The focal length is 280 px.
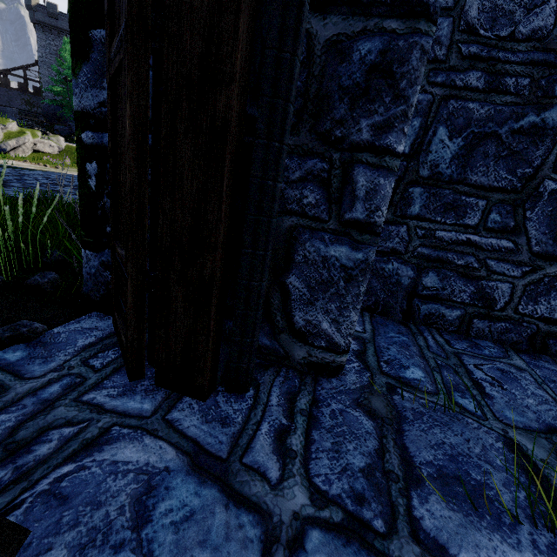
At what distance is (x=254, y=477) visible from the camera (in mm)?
1312

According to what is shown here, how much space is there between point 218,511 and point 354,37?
2.41 m

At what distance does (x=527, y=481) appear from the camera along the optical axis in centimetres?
153

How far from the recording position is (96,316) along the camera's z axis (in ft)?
8.02

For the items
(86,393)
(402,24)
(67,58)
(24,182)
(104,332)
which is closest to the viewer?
(402,24)

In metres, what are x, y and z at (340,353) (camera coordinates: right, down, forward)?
(0.46, 0.56, 2.07)

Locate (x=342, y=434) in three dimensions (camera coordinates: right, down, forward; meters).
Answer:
(0.38, 0.92, 1.63)

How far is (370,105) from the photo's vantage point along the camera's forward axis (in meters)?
1.59

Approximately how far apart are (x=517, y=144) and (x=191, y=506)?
12.7 ft

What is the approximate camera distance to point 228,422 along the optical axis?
1589 mm

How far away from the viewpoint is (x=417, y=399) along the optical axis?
6.71 ft

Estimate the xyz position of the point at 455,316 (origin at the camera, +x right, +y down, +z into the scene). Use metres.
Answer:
(2.09, 0.45, 3.29)

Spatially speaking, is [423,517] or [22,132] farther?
[22,132]

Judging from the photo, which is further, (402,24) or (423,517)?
(402,24)

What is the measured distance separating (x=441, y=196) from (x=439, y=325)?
1.51 meters

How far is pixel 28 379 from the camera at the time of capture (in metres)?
1.65

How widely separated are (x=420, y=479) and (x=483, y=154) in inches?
118

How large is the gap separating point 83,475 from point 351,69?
241 cm

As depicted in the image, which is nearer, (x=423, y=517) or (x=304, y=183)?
(x=423, y=517)

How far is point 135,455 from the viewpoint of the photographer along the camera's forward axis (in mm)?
1322

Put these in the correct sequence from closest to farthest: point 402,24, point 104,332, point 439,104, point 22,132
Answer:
point 402,24 < point 104,332 < point 439,104 < point 22,132

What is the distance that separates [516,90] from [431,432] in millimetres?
3170

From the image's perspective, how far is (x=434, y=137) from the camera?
114 inches
